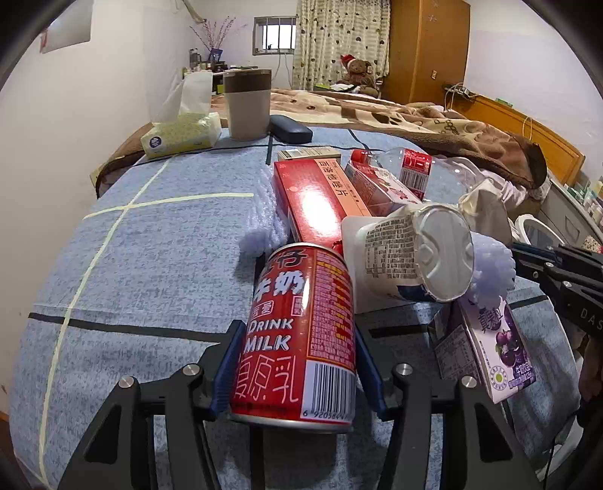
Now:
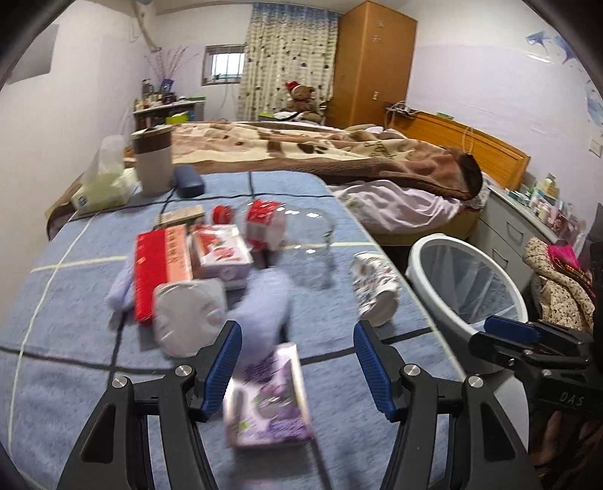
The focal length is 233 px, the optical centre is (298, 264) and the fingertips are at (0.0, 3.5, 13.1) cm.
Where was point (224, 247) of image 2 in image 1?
[394, 189]
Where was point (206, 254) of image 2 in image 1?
[386, 190]
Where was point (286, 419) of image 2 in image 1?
[521, 364]
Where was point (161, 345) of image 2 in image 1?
[427, 284]
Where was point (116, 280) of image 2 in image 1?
[253, 212]
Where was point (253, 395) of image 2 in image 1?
[494, 344]
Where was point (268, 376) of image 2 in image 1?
[496, 323]
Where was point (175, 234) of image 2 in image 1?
[330, 166]
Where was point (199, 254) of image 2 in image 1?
[378, 190]
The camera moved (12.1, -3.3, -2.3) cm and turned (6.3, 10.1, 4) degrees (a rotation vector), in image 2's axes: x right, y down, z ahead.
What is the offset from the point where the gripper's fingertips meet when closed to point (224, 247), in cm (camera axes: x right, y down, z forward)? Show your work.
Same point in image 1: (394, 189)
Lens distortion: too large to triangulate
Estimated depth ≈ 22.6 cm
Right of the camera ≈ -7.5 cm
Down from the camera ≈ -1.7 cm
From the fingertips = (right, down, depth) − fingertips = (-7.5, -1.7, 22.6) − (0.0, 3.5, 13.1) = (-7.5, -5.2, 9.5) cm
Between the fingers? no
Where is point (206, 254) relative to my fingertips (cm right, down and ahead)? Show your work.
Same point in image 1: (386, 190)
Lens distortion: too large to triangulate
Estimated depth ≈ 20.5 cm
Right of the camera ≈ -8.6 cm
Down from the camera ≈ -0.9 cm
From the fingertips = (right, down, depth) − fingertips = (-8.6, -0.9, 20.5) − (0.0, 3.5, 13.1) = (-8.6, -4.4, 7.4) cm
Between the fingers? no
